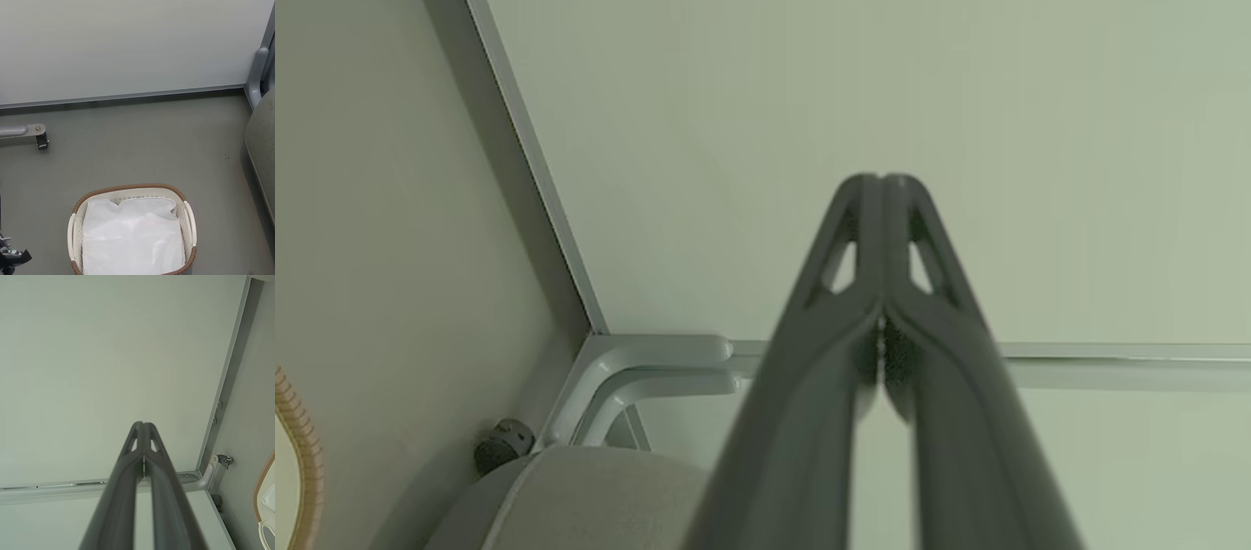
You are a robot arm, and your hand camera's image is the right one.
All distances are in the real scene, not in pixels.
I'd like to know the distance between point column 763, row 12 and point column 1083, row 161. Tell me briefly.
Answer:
The distance is about 35.0 centimeters.
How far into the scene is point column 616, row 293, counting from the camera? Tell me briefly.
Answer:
Close to 95.3 centimeters.
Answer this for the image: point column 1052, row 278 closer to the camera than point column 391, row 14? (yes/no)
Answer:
no
